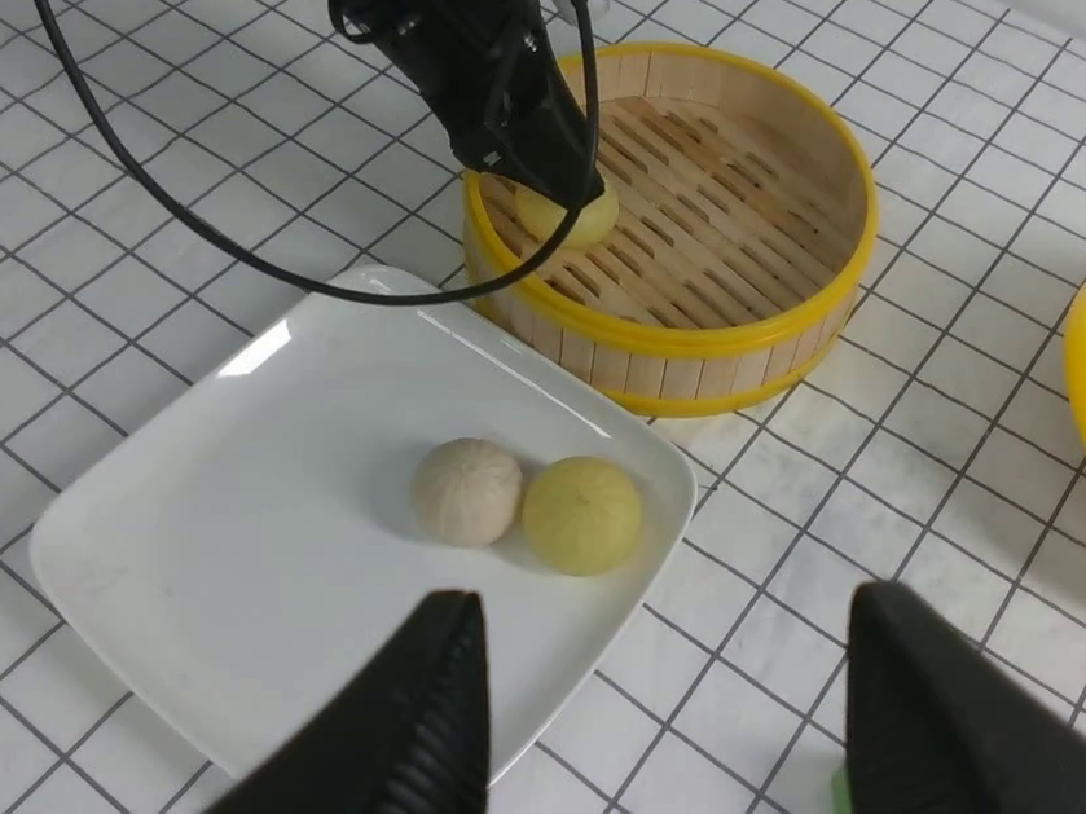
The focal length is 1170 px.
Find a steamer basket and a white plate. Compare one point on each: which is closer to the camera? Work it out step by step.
Steamer basket: pixel (687, 313), depth ≈ 61.9 cm
White plate: pixel (238, 563), depth ≈ 54.3 cm
Depths: 54.3 < 61.9
Closer: white plate
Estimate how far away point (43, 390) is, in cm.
60.0
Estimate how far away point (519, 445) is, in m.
0.589
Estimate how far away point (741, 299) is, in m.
0.626
